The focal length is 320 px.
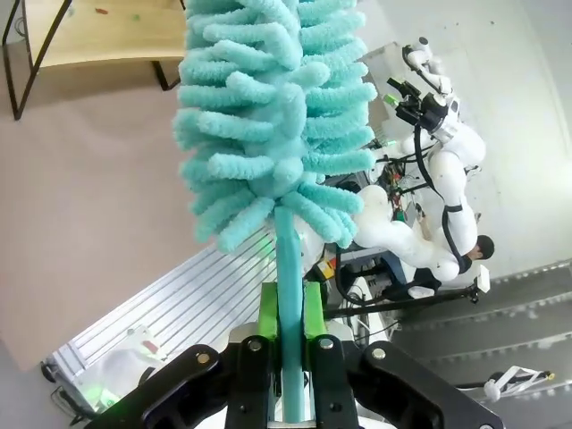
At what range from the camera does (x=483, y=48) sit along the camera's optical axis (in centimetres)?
266.7

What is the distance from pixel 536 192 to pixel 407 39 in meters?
2.31

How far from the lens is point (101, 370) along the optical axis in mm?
580

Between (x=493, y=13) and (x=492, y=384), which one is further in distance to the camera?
(x=493, y=13)

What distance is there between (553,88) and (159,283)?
3919 mm

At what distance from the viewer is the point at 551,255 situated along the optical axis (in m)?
3.11

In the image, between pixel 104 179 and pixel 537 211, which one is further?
pixel 537 211

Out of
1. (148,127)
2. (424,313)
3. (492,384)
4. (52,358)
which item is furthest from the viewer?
(424,313)

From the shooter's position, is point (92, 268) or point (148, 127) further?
point (148, 127)

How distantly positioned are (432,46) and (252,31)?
12.274 ft

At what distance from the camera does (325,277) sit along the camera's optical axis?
130.2cm

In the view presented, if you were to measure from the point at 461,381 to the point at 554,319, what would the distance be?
4.028 ft

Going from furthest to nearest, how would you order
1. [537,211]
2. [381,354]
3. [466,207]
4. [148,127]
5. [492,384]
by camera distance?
1. [537,211]
2. [492,384]
3. [466,207]
4. [148,127]
5. [381,354]

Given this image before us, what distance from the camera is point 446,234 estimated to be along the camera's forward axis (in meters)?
0.94

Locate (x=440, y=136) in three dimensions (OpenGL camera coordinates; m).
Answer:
(0.414, 0.224, -0.788)

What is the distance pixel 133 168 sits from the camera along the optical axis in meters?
0.64

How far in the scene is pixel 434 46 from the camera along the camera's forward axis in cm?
292.6

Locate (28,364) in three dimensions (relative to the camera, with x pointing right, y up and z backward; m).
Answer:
(-0.424, -0.237, -0.370)

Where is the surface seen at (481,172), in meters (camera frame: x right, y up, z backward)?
(2.245, 0.549, -3.253)

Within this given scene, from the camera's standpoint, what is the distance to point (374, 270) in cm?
299.0

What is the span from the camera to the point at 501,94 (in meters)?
2.78

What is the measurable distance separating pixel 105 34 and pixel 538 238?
14.421ft

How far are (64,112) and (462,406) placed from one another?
72.3cm
